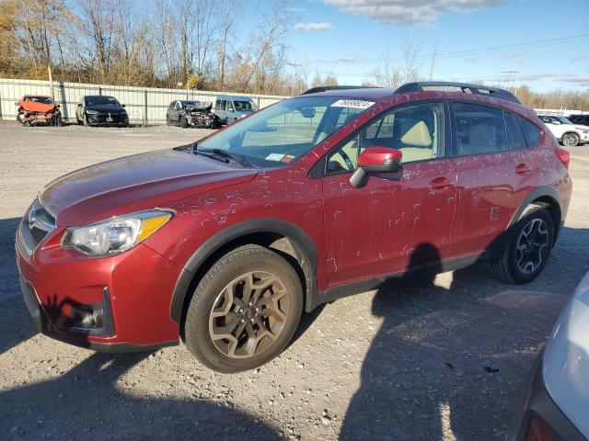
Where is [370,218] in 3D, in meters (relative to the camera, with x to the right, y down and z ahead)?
(0.53, -0.02, 3.16)

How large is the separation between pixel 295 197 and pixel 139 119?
30477mm

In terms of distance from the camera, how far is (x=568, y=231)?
653cm

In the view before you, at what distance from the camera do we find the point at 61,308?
8.19ft

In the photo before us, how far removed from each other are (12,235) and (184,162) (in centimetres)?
299

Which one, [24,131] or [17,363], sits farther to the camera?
[24,131]

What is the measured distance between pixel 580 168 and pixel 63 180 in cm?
1530

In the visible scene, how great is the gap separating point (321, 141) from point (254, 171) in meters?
0.53

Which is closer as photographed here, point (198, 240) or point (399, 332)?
point (198, 240)

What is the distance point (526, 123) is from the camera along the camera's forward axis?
4344 millimetres

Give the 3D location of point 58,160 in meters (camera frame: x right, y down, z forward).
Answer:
(-5.62, -1.44, 10.88)

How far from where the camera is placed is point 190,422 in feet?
8.05

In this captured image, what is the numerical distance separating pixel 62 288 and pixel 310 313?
193 centimetres

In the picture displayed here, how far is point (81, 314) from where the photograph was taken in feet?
8.21

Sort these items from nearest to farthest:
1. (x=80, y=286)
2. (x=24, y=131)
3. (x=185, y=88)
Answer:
(x=80, y=286) → (x=24, y=131) → (x=185, y=88)

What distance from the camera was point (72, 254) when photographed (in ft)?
7.98

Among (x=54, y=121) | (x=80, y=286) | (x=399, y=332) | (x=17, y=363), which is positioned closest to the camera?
(x=80, y=286)

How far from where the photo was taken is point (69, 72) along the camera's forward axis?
118 ft

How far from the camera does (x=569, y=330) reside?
1.45 meters

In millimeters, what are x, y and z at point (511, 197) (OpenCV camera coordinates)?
(1897, -205, 3998)

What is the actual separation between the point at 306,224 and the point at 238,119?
5.86 ft

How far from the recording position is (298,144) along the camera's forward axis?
331 centimetres
